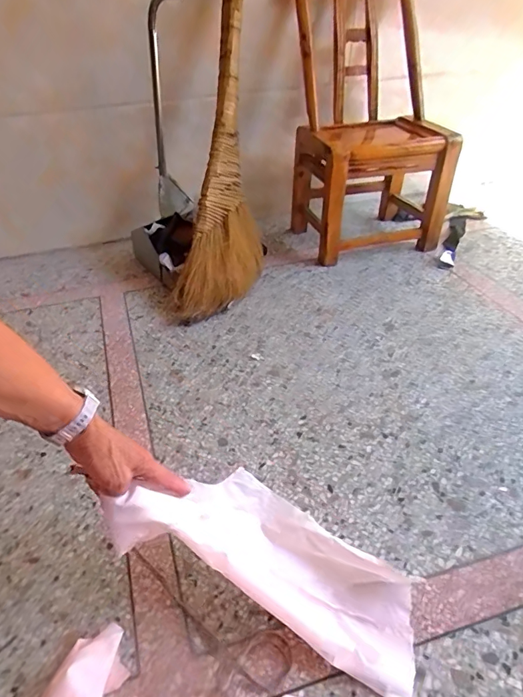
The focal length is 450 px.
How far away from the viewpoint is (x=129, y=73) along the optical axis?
1.15 m

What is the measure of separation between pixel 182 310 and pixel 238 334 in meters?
0.16

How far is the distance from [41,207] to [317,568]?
1.15 m

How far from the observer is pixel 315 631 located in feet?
1.76

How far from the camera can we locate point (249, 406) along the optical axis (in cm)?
88.6

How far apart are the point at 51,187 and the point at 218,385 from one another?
2.934ft

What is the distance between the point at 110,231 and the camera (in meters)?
1.40

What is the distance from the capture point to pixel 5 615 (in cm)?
57.7

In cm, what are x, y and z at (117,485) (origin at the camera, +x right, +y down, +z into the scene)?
(-16.0, 15.1, 48.1)

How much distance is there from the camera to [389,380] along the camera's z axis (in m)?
0.94

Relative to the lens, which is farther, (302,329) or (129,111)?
(129,111)

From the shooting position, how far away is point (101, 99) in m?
1.19

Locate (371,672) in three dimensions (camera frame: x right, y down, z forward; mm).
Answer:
(129, 381, 529)

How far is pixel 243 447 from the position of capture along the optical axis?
2.650 ft

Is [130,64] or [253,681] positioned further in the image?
[130,64]

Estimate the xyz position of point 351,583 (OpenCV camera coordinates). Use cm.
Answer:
(12.2, 32.1, 61.6)

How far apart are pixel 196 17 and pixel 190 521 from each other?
4.073ft

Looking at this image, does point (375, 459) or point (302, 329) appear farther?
point (302, 329)

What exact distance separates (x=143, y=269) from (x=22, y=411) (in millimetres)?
937

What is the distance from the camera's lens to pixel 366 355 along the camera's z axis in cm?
100.1

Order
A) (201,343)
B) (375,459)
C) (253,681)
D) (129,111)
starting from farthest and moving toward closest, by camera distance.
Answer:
(129,111), (201,343), (375,459), (253,681)

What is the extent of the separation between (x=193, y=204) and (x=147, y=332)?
43.4cm

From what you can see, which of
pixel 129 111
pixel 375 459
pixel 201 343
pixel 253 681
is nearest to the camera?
pixel 253 681
